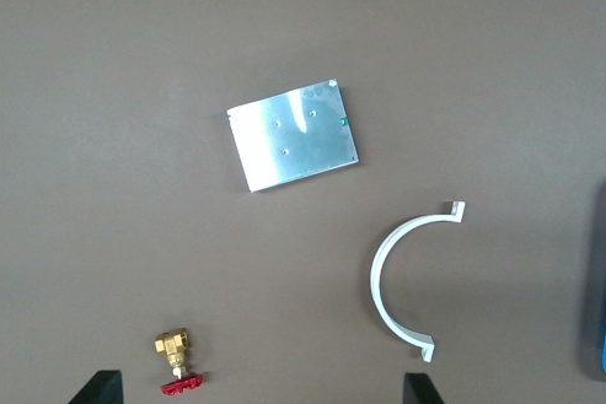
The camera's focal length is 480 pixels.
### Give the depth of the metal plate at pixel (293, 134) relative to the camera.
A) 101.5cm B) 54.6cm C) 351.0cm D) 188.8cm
B) 54.6cm

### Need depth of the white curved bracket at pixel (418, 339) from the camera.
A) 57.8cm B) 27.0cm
A) 57.8cm

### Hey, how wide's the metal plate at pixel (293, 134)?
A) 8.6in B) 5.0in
B) 5.0in

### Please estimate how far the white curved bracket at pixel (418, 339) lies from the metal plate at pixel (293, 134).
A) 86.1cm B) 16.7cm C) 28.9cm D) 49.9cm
C) 28.9cm

